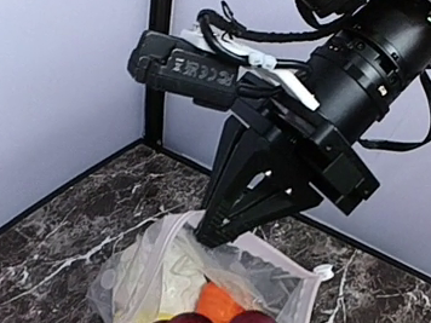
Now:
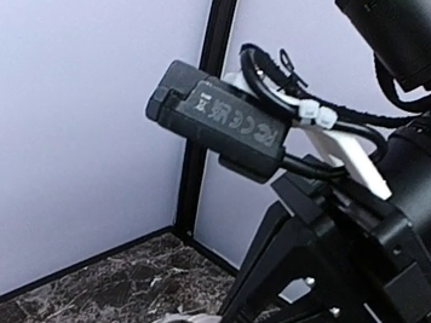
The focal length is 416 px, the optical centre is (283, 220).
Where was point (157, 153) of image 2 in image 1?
[122, 73]
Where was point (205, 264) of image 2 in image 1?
[178, 166]
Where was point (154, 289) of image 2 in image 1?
[136, 195]
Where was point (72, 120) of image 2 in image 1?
[43, 56]
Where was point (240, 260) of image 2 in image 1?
[209, 162]
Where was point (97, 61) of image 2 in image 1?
out of view
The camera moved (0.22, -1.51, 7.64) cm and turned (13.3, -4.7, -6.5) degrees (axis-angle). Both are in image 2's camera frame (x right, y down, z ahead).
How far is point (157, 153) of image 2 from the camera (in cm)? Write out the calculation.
Same point in image 1: (122, 73)
Lens distortion: too large to triangulate
Depth ≈ 69.1 cm
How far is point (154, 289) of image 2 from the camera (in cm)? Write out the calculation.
Same point in image 1: (136, 195)
Lens distortion: too large to triangulate
Depth ≈ 61.1 cm
